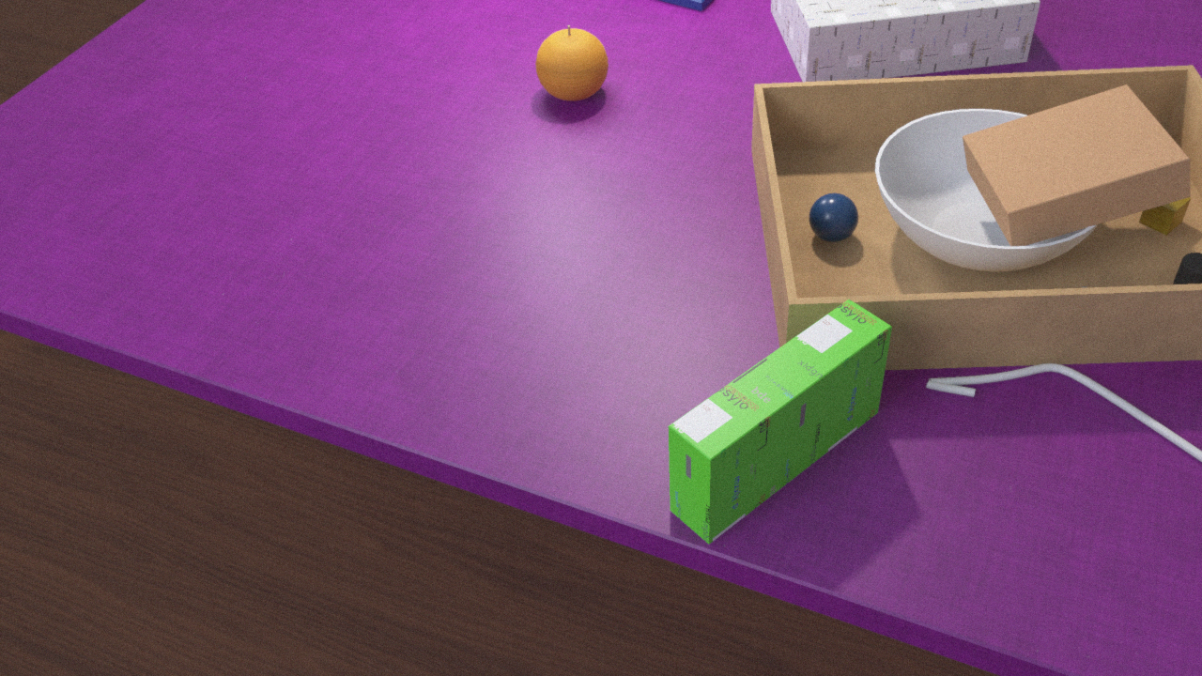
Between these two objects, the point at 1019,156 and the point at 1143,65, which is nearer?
the point at 1019,156

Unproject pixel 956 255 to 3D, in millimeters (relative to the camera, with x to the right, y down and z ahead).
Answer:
(287, -66, 952)

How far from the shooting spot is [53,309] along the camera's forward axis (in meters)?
1.036

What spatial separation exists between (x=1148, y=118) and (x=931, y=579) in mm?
433

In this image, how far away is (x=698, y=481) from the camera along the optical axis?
0.785m

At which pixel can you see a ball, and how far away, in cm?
(833, 217), 100.9 cm

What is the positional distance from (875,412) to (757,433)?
15.6 centimetres

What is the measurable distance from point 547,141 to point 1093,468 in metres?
0.599

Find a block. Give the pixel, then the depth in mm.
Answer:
[1165, 216], 1012 mm

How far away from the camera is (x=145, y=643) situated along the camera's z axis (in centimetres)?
162.6

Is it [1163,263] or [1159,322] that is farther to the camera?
[1163,263]

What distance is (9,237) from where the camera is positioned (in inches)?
43.82

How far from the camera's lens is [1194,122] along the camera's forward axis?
1063 mm

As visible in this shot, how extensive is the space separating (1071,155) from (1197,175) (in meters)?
0.197

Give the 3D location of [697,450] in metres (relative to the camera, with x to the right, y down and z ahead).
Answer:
(0.062, 0.073, 0.764)

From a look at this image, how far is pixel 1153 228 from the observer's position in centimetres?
102.8

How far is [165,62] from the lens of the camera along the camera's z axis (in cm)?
132.5

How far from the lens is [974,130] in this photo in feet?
3.489
